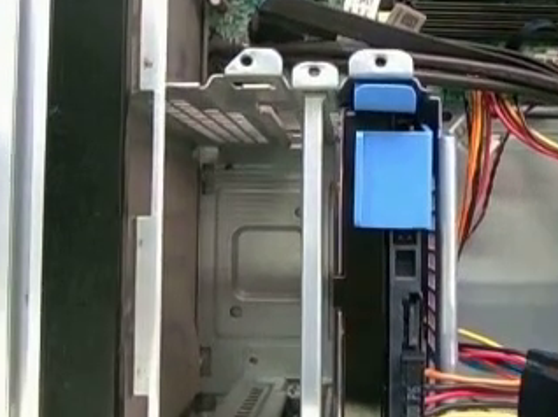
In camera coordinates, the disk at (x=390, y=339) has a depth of 0.187 m.
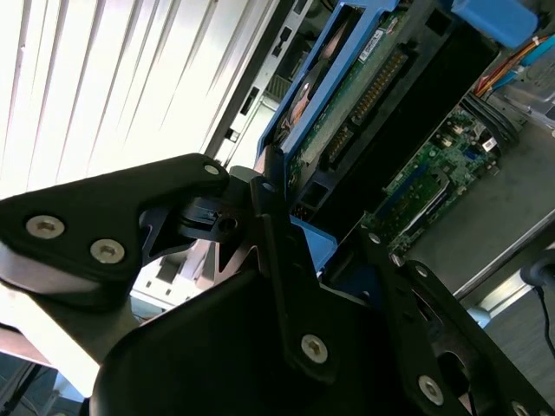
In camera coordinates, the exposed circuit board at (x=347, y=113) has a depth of 0.117 m.
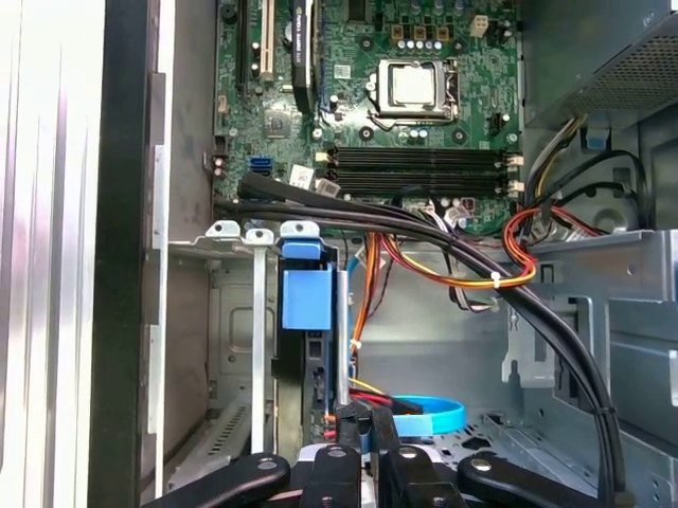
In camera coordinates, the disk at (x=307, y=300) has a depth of 0.186 m.
